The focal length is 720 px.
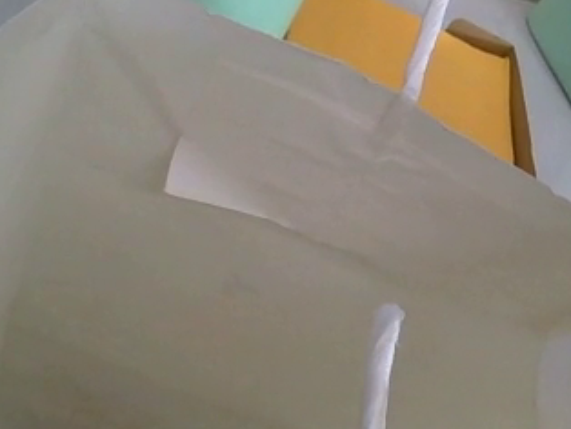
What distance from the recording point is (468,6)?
2.493 ft

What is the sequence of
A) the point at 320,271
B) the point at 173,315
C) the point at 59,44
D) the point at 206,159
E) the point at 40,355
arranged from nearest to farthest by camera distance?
the point at 59,44 → the point at 206,159 → the point at 320,271 → the point at 173,315 → the point at 40,355

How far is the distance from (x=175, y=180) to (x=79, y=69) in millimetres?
33

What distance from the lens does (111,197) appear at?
188mm

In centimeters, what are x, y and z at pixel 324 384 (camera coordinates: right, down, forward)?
(1.3, 5.7, 23.8)

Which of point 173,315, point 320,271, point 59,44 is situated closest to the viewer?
point 59,44

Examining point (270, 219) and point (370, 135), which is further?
point (270, 219)

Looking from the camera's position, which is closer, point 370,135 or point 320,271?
point 370,135

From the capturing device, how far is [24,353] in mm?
266

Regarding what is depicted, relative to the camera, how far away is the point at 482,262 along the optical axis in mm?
179

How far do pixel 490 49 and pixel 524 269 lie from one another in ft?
1.607

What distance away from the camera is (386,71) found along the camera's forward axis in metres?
0.553

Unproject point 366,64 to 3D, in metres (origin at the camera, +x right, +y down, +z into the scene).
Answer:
(0.063, -0.115, 0.547)

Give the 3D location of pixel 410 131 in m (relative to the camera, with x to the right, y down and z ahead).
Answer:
(0.028, -0.018, 0.156)

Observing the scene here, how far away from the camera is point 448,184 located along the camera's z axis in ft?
0.539

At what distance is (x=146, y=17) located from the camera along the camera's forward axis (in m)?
0.143

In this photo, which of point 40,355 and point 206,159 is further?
point 40,355

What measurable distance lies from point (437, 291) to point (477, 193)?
38mm

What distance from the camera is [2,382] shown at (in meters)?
0.289

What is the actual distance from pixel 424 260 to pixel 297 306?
0.044 m

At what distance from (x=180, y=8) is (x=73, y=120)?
0.141 ft

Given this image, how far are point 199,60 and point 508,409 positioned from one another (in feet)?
0.461

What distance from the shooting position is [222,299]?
0.702 feet
